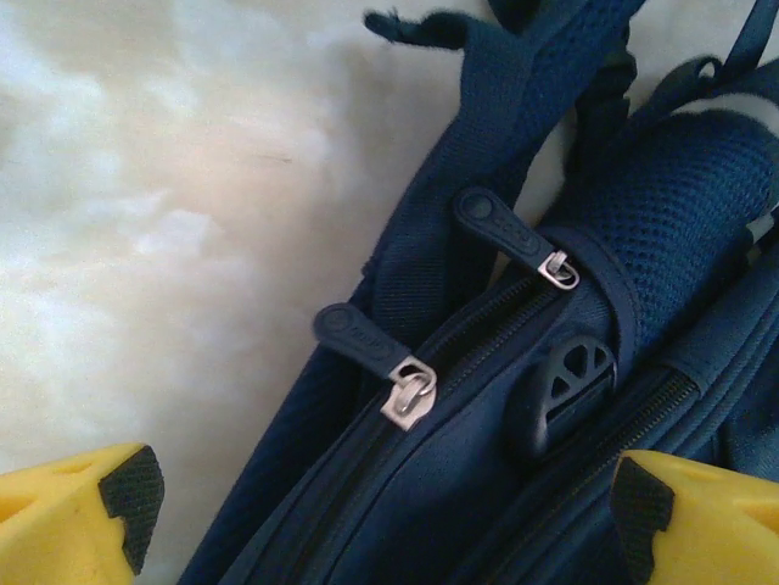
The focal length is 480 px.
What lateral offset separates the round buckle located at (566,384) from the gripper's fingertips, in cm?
Right: 4.4 cm.

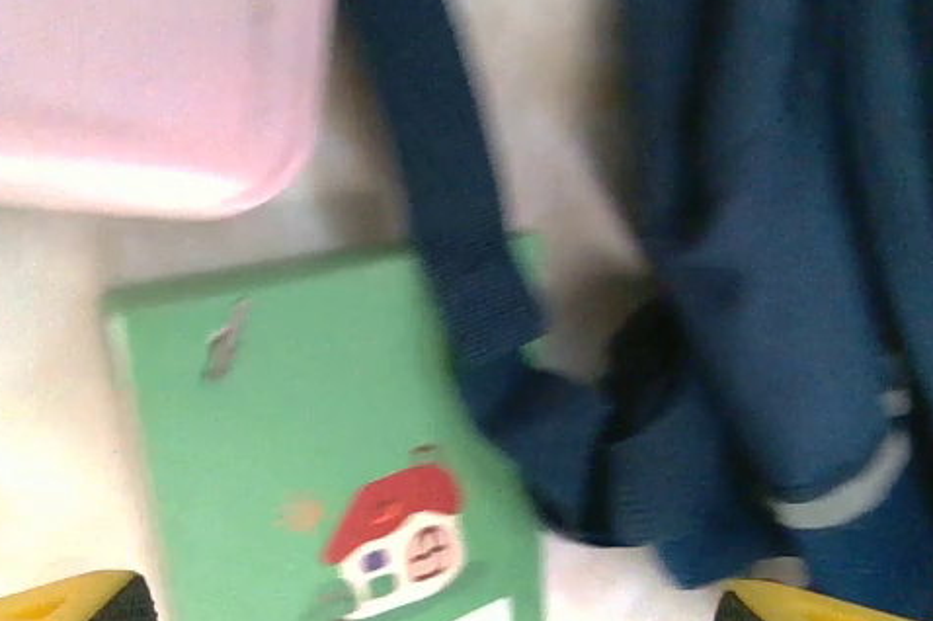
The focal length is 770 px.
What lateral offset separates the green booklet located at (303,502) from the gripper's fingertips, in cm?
Left: 2.6 cm.

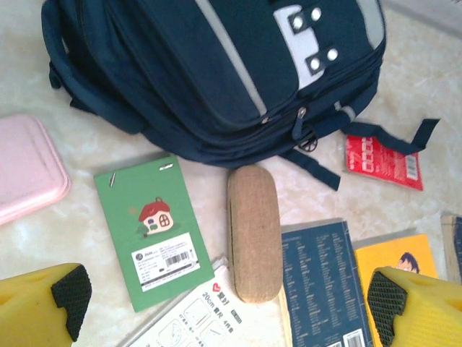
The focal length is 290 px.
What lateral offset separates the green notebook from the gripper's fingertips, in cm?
Left: 8.1 cm.

